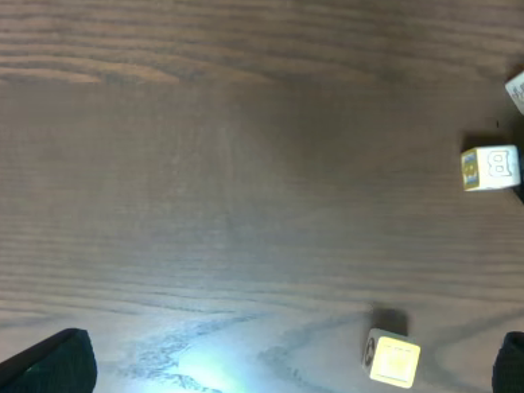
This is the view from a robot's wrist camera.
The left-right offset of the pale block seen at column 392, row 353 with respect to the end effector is seven centimetres to the right.
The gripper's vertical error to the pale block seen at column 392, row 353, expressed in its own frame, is sixteen centimetres down.
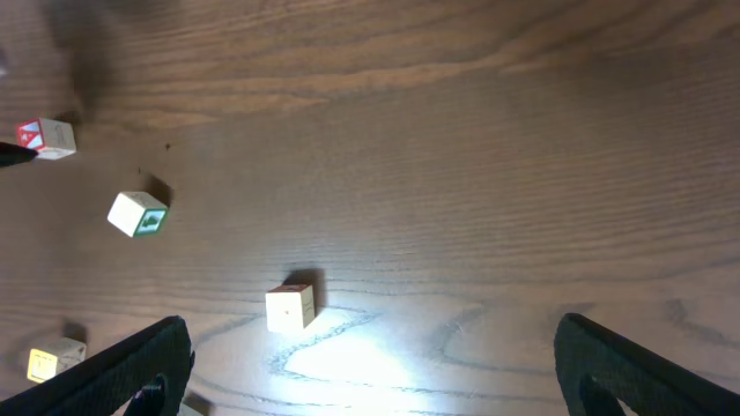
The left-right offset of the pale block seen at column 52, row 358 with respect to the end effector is twenty-nine centimetres to the left.
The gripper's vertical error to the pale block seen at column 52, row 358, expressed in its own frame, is twenty centimetres down.
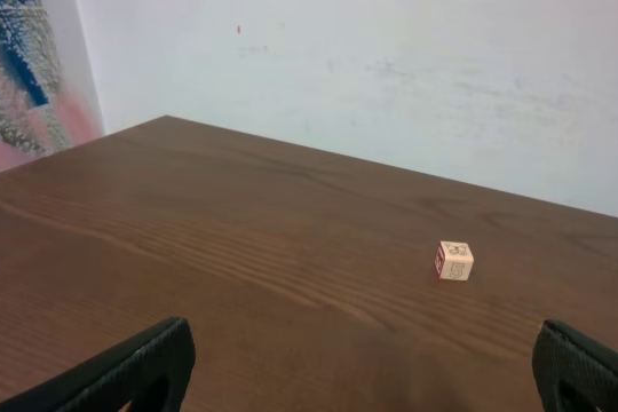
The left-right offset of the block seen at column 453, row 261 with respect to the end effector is nine centimetres to the right.
